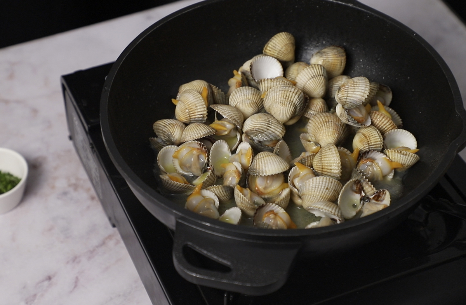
Q1. Let me know the depth of the pile of shellfish at (284, 142). [centimetres]
A1. Looks like 63.0 cm.

Q2. Please report the distance between the lens and the ribbed shell at (284, 102). [centimetres]
A2. 63.5 cm, roughly.

Q3. Estimate the distance between the camera and the pan handle at (231, 260). [centimetres]
A3. The camera is 50.6 cm from the pan handle at (231, 260).

Q4. Who's closer to the camera, the cockle shell at (319, 190) or the point at (226, 77)?
A4. The cockle shell at (319, 190) is in front.

Q5. Depth of the point at (131, 86) from the viewer? [centimetres]
A5. The point at (131, 86) sits about 63.1 cm away.

Q6. Tell me the distance from the viewpoint to the point at (192, 27). [centimetres]
A6. Looks like 66.6 cm.

Q7. Report the point-to-point distance between the point at (226, 77) and the ribbed shell at (284, 102). [centimetres]
A7. I get 9.5 cm.

Q8. Let me check the distance from the pan handle at (231, 260) to the point at (192, 27). [centimetres]
A8. Roughly 24.4 cm in a straight line.

